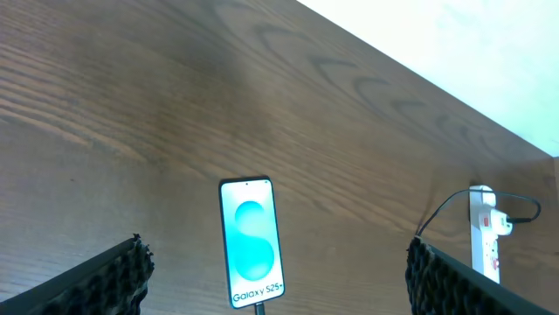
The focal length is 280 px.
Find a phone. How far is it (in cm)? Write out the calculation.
Location: (249, 220)
Opposite edges: (224, 244), (277, 239)
Apparent size = √((277 − 224)² + (244 − 239)²) = 53 px
Actual size ≈ 7.2 cm
Distance from the camera = focal length × actual size / apparent size = 280 × 7.2 / 53 = 38.0 cm
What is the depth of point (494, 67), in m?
0.574
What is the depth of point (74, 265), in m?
0.287
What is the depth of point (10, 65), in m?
0.296
